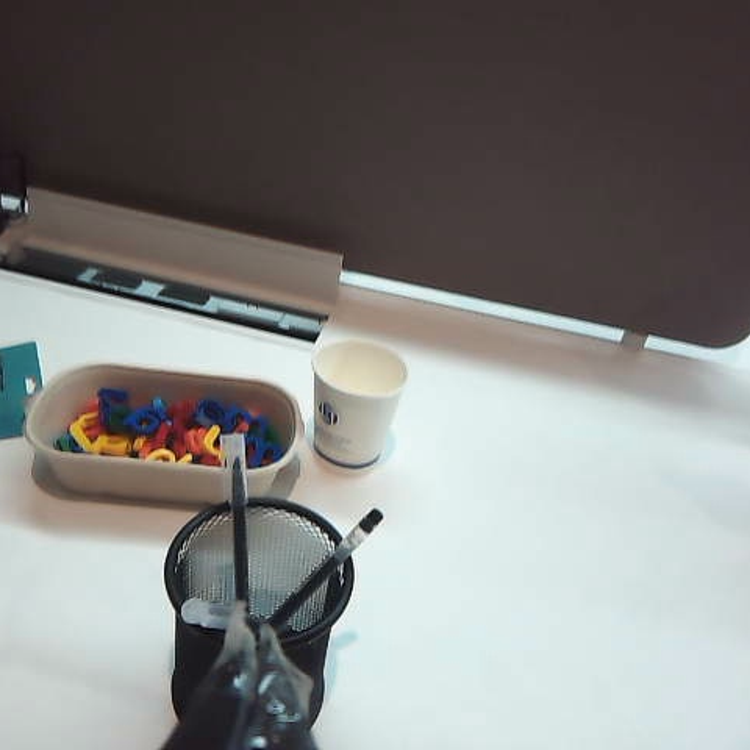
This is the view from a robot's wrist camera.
Question: Can u tell how long the paper cup seen at column 361, row 375 is
Answer in centimetres.
Answer: 9.5 cm

Question: Can I get the width of the paper cup seen at column 361, row 375? Answer in centimetres.
Answer: 5.9 cm

Question: From this vantage point, how far off is the container seen at column 89, row 475? Answer in centimetres.
Answer: 47.6 cm

Question: what's the real distance the paper cup seen at column 361, row 375 to the container seen at column 89, row 475
Answer in centimetres.
Answer: 21.0 cm

